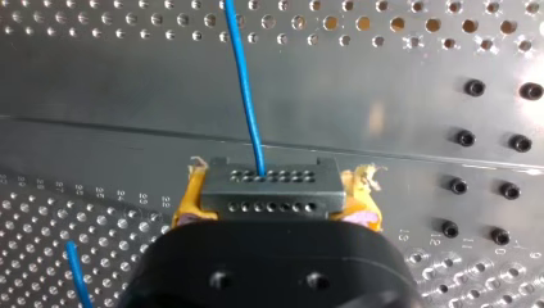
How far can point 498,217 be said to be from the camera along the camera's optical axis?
0.244 metres

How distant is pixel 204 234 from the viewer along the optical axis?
0.273ft

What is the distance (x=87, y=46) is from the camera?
28.8 cm

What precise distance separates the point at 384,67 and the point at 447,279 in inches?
5.87

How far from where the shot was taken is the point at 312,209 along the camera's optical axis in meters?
0.115

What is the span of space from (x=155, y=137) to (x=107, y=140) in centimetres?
4.4

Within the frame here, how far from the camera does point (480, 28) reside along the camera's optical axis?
0.221m

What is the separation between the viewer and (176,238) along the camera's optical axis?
83 mm

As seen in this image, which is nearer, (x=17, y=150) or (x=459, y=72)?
(x=459, y=72)

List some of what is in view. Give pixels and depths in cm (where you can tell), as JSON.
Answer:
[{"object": "blue cable", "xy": [248, 82]}, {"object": "dark grey connector", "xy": [270, 186], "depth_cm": 11.6}]

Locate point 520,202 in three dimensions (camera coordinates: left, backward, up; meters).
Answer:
(-0.155, -0.239, -0.027)

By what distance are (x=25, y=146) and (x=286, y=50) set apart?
240 mm

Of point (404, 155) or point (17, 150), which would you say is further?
point (17, 150)

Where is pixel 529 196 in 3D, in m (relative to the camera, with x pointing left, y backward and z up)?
(-0.159, -0.237, -0.023)

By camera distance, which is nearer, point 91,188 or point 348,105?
point 348,105

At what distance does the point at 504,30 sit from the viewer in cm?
21.8

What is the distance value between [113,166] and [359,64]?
20.5cm

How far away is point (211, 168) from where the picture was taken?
126mm
